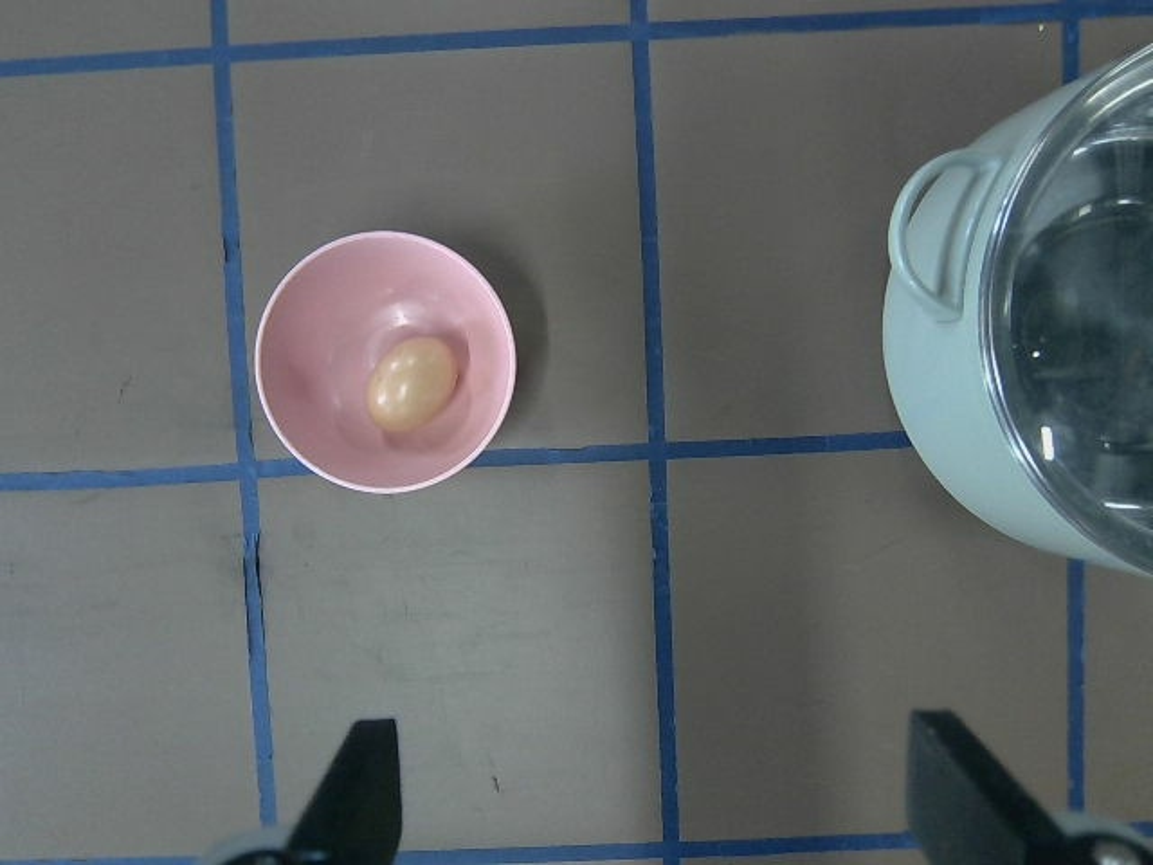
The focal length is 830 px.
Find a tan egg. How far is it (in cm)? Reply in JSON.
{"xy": [415, 377], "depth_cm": 46.1}
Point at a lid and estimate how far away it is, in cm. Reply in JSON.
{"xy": [1067, 292], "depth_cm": 43.5}
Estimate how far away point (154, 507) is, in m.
0.489
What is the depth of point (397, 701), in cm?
49.2
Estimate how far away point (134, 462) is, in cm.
48.8
